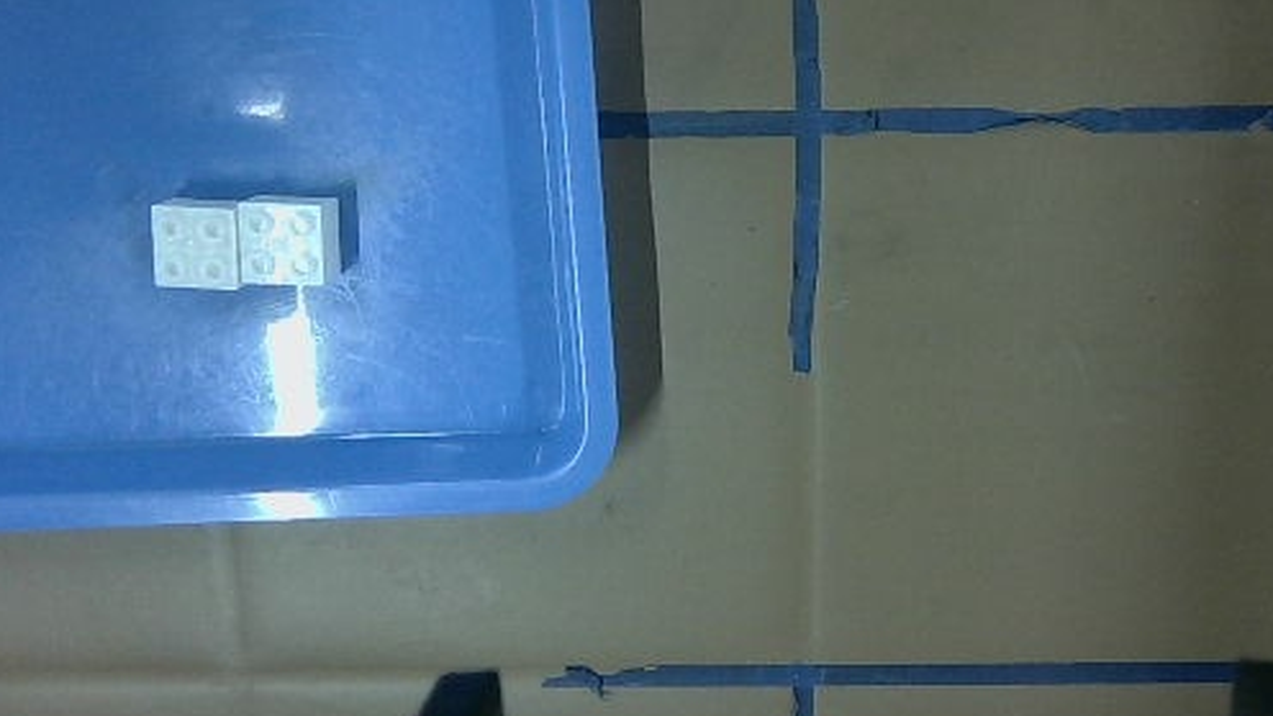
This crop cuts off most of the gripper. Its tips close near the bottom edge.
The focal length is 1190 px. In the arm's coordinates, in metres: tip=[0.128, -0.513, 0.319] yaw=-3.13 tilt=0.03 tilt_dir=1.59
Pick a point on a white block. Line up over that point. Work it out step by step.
White block: pixel (193, 234)
Going straight down, the gripper lands at: (804, 289)
Error right in the picture ≈ -0.234 m
Error up in the picture ≈ 0.030 m
Picture right, in the arm's axes = (cos(yaw), sin(yaw)) = (cos(-3.13), sin(-3.13)) = (-1.000, -0.012)
Picture up, in the arm's axes = (-sin(yaw), cos(yaw)) = (0.012, -1.000)
Move = error right × picture right + error up × picture up = -0.234 × (-1.000, -0.012) + 0.030 × (0.012, -1.000) = (0.234, -0.027) m
Target = tip + move = (0.128, -0.513) + (0.234, -0.027) = (0.362, -0.540) m
Distance to move = √(0.234² + (-0.027)²) = 0.236 m
Lined up to begin with (within 0.02 m)? 0.236 ≥ 0.02, so no
